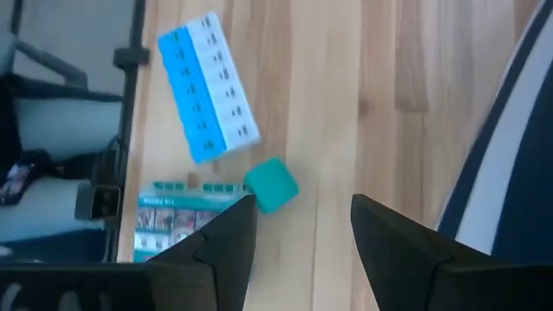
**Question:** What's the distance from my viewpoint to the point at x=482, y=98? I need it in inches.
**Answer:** 12.8 inches.

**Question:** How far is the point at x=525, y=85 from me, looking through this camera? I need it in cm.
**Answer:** I'd say 31.5 centimeters.

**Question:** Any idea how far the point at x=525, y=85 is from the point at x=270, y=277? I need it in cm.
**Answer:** My estimate is 37.5 centimeters.

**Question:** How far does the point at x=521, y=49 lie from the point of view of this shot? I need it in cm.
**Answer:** Somewhere near 32.3 centimeters.

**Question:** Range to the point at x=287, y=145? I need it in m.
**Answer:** The point at x=287, y=145 sits about 0.365 meters away.

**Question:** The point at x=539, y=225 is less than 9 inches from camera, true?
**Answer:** nope

